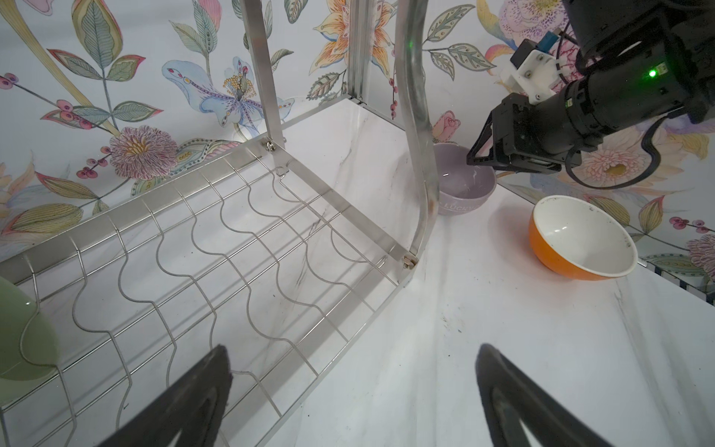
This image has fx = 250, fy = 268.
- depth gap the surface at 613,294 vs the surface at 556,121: 8.0 centimetres
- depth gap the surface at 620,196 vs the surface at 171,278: 9.2 centimetres
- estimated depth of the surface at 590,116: 22.6 centimetres
